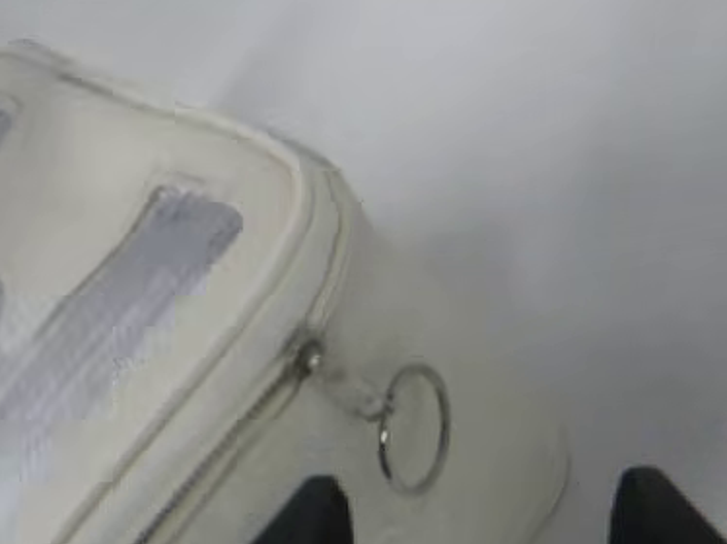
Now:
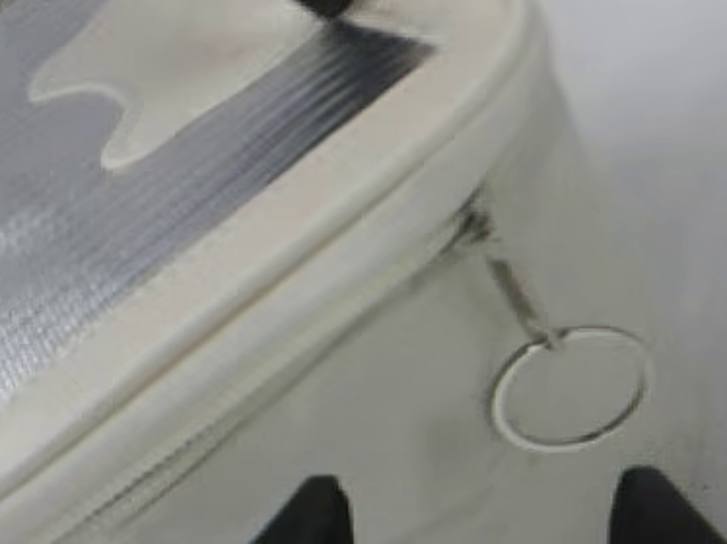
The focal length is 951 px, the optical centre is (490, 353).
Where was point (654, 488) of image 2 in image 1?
on the gripper
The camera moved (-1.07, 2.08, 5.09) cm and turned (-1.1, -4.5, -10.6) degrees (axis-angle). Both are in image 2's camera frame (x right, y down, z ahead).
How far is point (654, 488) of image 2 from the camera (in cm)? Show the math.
In image 1: it moves with the camera, so can't triangulate
Depth by eye ≈ 11.0 cm
